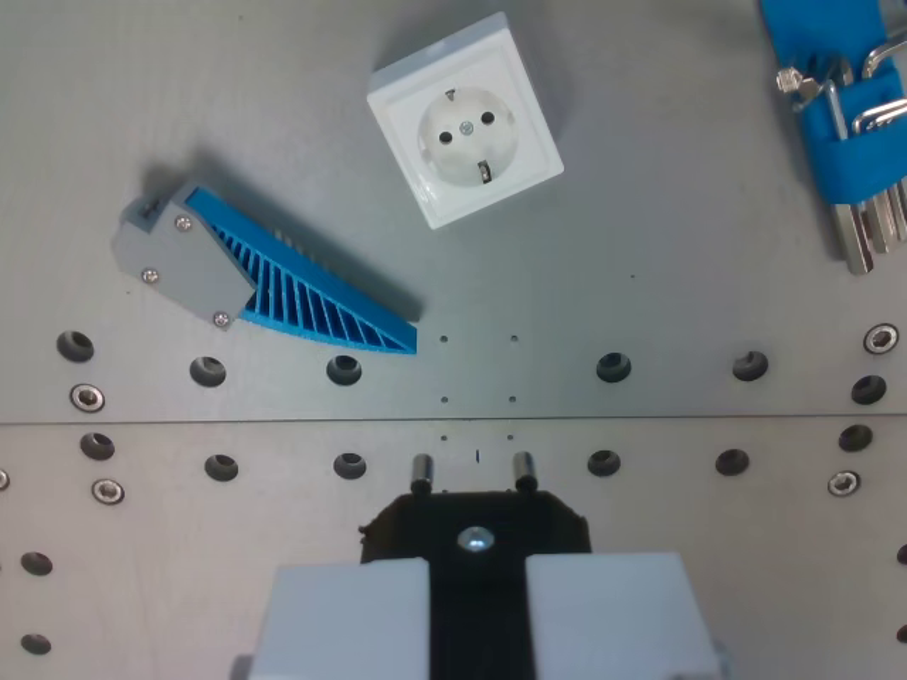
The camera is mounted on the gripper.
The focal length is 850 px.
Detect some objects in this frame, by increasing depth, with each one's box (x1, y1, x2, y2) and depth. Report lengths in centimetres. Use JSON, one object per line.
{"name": "white power socket", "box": [368, 13, 564, 230], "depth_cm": 35.4}
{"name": "hex key set", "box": [762, 0, 907, 275], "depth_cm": 36.4}
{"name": "blue plastic finger gripper", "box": [761, 0, 907, 204], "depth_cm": 36.5}
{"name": "blue plastic finger gripper", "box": [186, 187, 417, 354], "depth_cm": 39.9}

